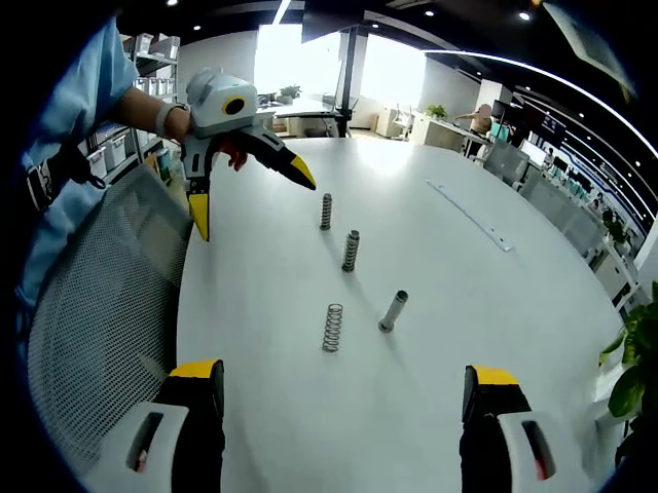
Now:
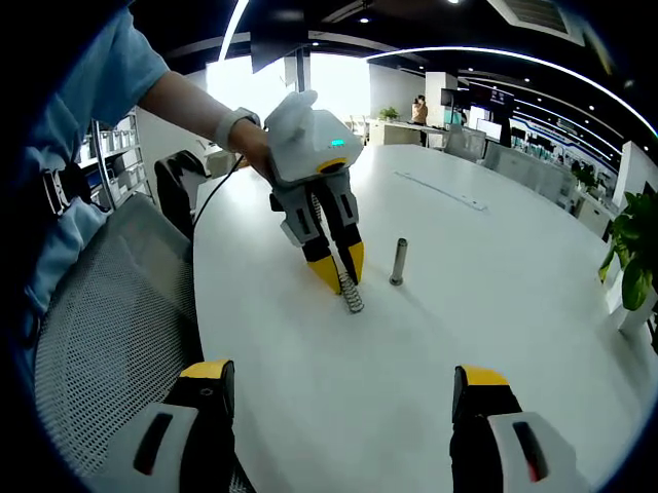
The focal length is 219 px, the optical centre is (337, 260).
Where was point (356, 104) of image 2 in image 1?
[405, 95]
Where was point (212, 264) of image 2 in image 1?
[206, 253]
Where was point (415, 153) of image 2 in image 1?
[454, 162]
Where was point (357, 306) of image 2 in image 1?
[335, 345]
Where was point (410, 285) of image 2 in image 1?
[399, 334]
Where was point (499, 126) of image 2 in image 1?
[543, 153]
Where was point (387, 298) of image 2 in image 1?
[369, 343]
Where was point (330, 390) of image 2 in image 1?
[283, 425]
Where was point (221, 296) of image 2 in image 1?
[206, 294]
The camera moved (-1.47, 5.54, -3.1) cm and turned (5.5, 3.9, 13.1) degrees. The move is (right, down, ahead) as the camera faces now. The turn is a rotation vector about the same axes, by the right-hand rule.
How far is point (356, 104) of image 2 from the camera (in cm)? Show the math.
Same point in image 1: (405, 95)
Lens distortion: too large to triangulate
Estimated depth ≈ 383.9 cm
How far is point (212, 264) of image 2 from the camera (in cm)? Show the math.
Same point in image 1: (206, 253)
Lens distortion: too large to triangulate
Estimated depth ≈ 29.4 cm
